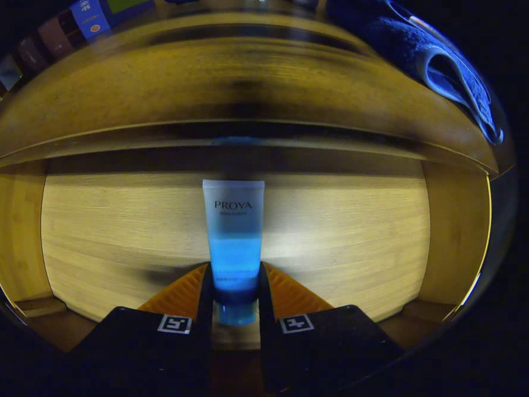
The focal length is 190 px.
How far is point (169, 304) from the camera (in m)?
0.082
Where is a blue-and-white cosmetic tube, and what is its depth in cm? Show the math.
Position in the image: (234, 197)
Edges: (210, 251), (260, 253)
Span in the image = √((260 − 210)² + (253 − 251)²) = 50 px
Real span ≈ 3.2 cm
Depth = focal length × real span / span in the image = 190 × 3.2 / 50 = 12.2 cm
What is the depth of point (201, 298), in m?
0.093
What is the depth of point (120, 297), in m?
0.149
